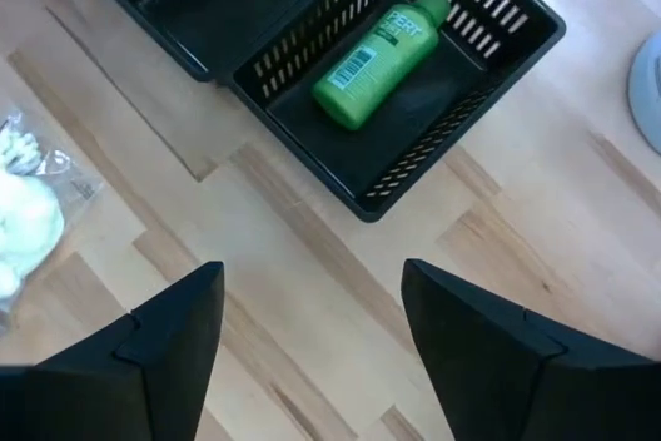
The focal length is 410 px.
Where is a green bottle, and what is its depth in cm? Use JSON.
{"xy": [377, 63], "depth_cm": 24.5}
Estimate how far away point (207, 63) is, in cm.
27.3
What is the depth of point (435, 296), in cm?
8.8
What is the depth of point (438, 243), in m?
0.264
